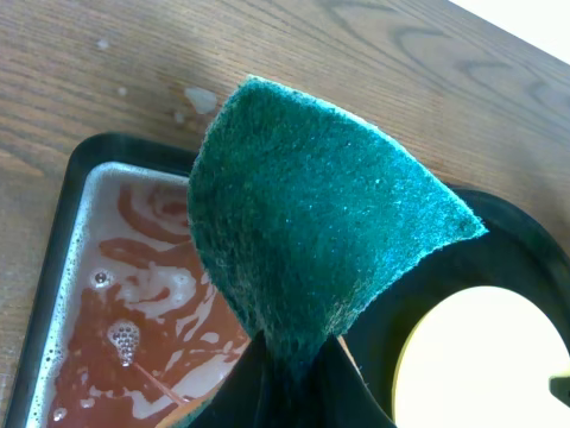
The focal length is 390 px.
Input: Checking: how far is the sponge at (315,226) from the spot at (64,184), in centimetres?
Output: 20.6
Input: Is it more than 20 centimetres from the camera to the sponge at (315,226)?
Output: No.
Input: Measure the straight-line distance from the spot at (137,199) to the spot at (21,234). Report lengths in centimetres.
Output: 7.1
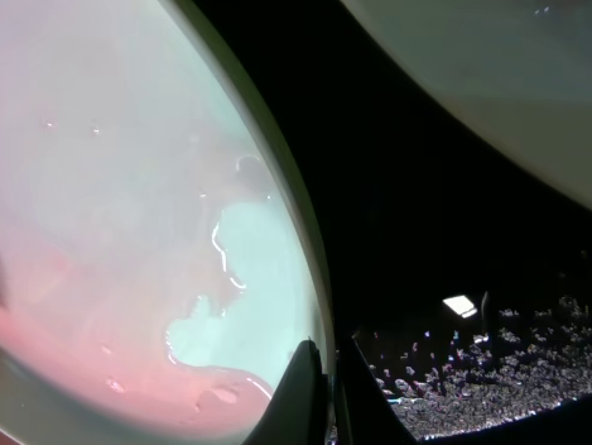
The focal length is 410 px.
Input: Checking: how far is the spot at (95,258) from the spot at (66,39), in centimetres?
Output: 6.1
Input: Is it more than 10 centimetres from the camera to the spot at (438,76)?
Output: No.
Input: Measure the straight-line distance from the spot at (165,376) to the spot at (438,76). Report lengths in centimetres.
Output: 12.4
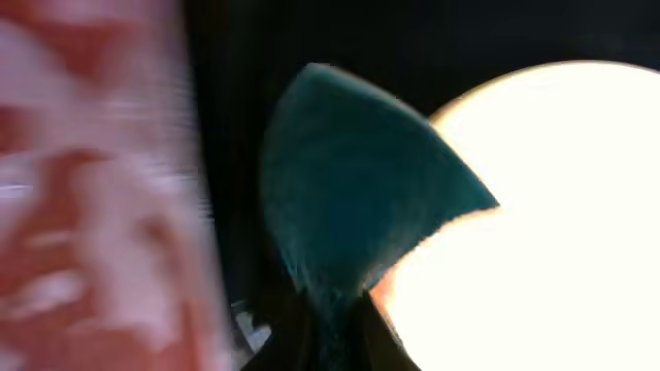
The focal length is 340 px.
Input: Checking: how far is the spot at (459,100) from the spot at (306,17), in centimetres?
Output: 7.3
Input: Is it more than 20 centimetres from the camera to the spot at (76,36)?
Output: No.
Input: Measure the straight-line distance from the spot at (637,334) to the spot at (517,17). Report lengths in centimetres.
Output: 16.5
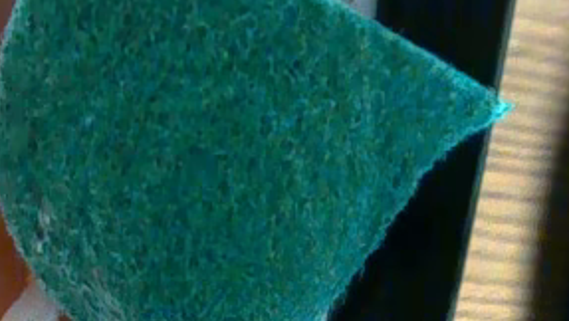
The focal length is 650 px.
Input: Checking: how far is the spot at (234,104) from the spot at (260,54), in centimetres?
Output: 0.7
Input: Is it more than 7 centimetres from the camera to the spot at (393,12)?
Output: Yes.
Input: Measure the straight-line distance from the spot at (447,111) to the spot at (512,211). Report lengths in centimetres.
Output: 6.9
